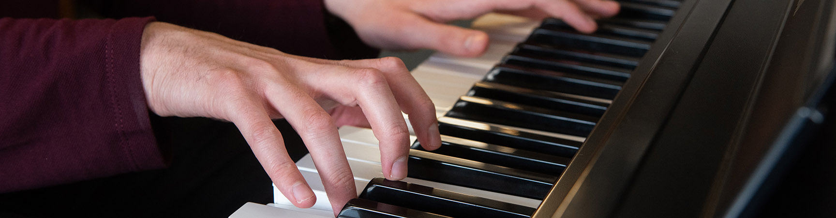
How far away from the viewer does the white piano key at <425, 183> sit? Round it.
approx. 50 cm
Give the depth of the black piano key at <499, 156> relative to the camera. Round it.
approx. 52 cm
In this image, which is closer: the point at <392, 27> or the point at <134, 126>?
the point at <134, 126>
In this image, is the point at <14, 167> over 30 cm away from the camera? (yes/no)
yes
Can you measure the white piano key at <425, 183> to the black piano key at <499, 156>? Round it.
approx. 5 cm
